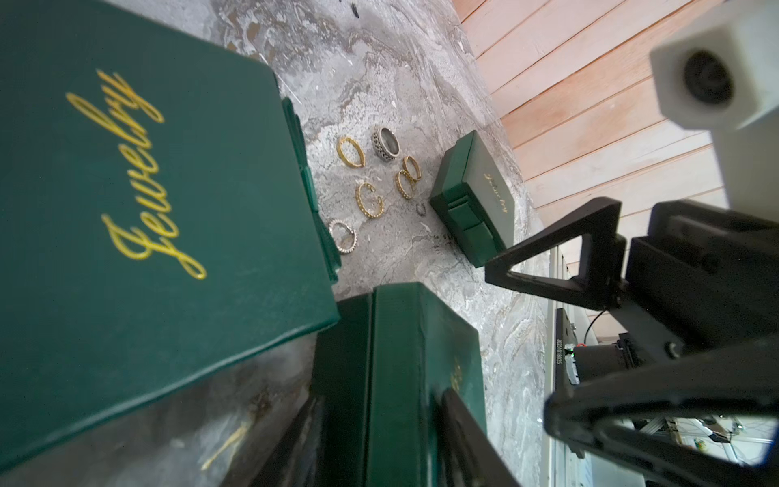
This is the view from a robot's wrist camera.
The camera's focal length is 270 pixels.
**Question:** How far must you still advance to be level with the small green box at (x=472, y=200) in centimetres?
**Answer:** about 13.2 centimetres

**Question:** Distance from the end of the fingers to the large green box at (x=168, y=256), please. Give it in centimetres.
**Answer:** about 7.7 centimetres

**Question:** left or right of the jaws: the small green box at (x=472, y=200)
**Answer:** right

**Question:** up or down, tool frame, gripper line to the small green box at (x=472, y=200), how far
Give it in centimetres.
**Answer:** up by 2.7 centimetres

